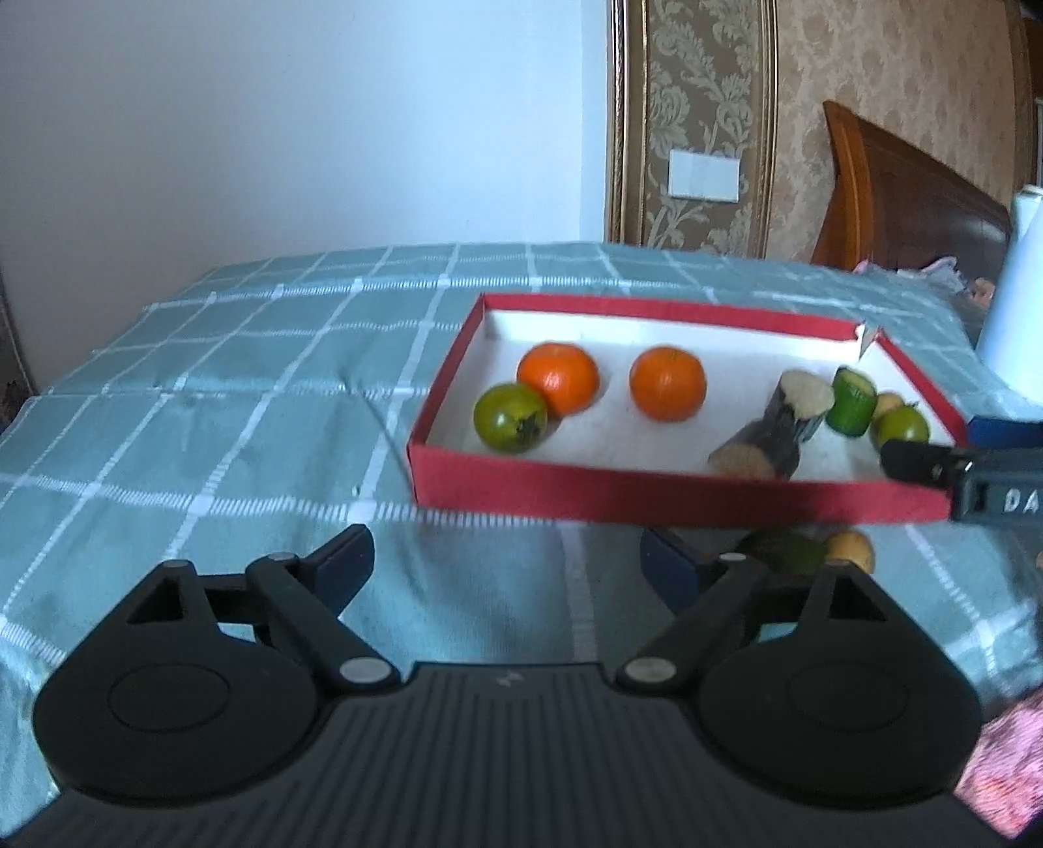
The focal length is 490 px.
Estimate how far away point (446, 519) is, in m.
0.205
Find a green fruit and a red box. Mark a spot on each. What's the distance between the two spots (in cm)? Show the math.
Green fruit: pixel (512, 410), depth ≈ 22.3 cm
Red box: pixel (643, 484), depth ≈ 18.2 cm
Gap across the image ≈ 5.8 cm
Depth gap = 22.3 - 18.2 = 4.1 cm
Total distance = √(gap across the image² + depth gap²) = √(5.8² + 4.1²) = 7.1 cm
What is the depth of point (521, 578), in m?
0.178
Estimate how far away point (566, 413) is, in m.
0.261
